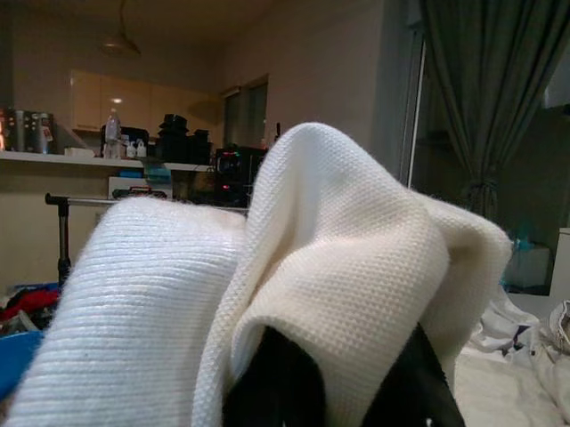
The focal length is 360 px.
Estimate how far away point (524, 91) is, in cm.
138.1
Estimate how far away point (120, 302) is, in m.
0.061
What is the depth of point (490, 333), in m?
0.646
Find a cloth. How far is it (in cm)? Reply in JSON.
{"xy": [351, 258], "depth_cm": 6.2}
